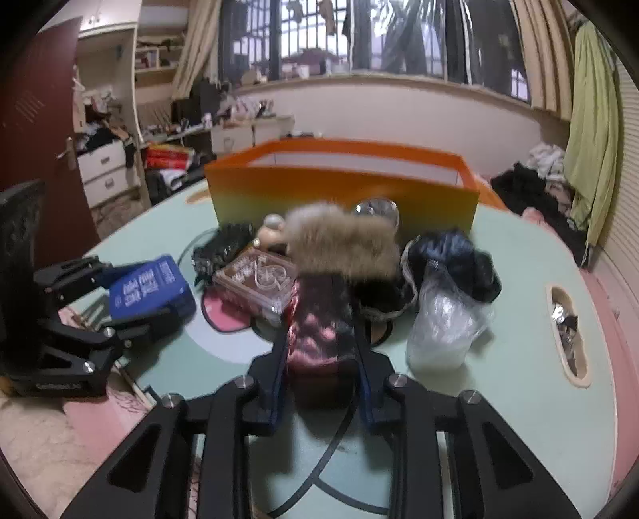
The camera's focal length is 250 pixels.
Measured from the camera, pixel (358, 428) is 0.095 metres away.
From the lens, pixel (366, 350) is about 0.095 metres away.
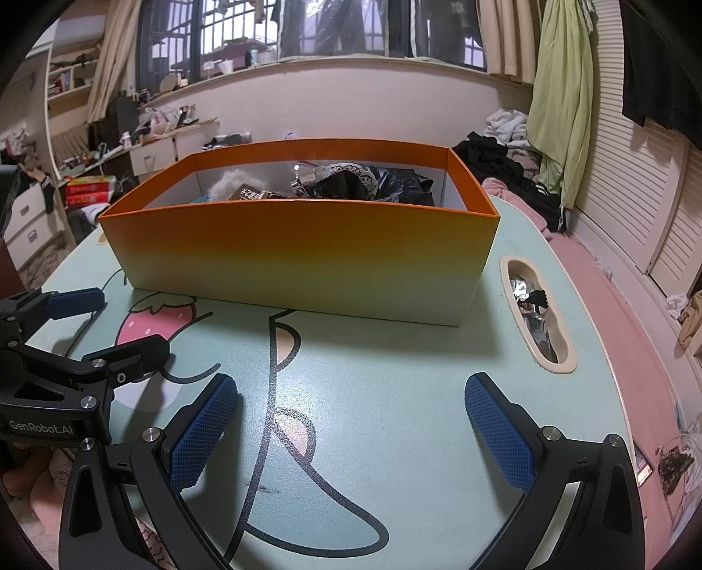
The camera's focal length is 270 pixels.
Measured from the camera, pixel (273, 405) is 0.113 metres away.
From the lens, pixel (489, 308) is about 0.155 metres away.
